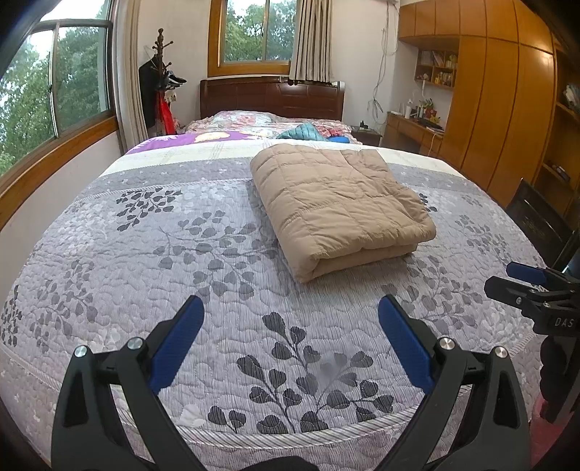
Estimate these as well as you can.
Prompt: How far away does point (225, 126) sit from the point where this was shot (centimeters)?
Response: 197.7 centimeters.

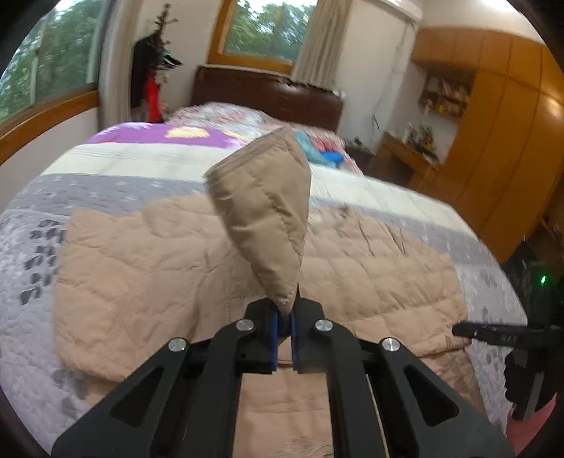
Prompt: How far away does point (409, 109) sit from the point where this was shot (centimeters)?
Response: 221.6 centimeters.

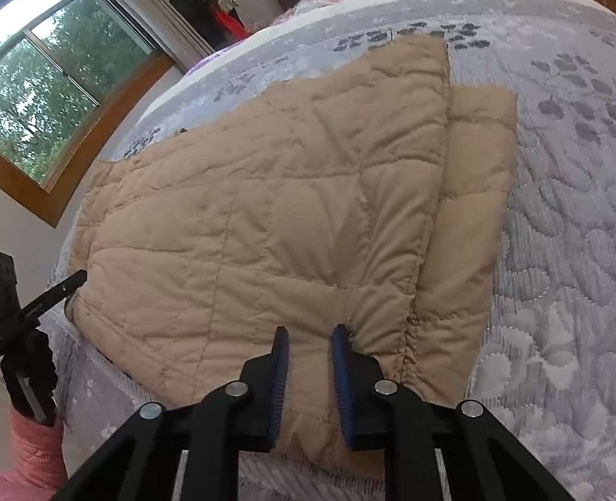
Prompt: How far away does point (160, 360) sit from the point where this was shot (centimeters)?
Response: 14.7 centimeters.

